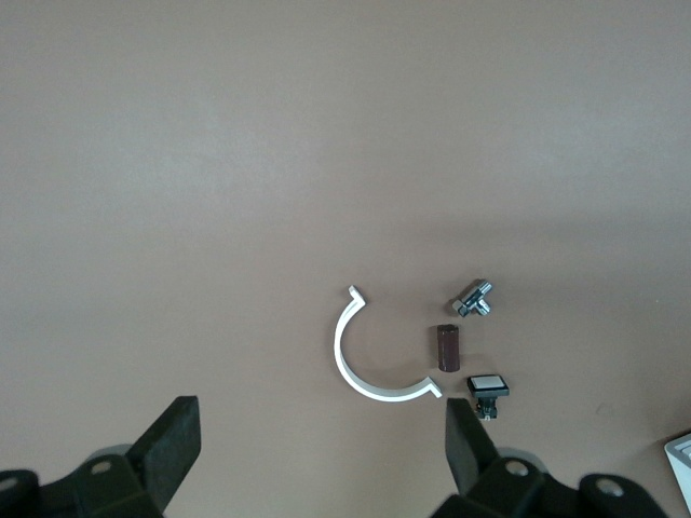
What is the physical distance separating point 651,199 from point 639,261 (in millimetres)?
87

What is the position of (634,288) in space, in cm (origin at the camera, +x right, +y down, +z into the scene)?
(40.3, 3.5, 58.5)

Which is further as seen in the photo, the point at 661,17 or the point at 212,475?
the point at 212,475

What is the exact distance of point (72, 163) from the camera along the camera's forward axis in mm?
558

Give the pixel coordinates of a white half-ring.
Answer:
[389,395]

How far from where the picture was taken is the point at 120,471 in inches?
4.15

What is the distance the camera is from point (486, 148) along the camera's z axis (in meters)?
0.55

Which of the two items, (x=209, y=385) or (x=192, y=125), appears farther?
(x=209, y=385)

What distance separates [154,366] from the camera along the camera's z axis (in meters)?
0.61

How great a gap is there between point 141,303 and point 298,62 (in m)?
0.40

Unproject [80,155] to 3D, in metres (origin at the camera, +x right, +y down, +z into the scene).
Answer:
(-0.360, -0.145, 0.557)

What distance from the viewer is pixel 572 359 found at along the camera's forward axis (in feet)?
1.98

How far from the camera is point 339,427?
622mm

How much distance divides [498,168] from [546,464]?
1.478ft

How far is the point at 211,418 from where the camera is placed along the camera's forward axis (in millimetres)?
620

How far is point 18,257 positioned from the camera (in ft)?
1.90

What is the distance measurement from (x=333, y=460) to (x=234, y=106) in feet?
1.73
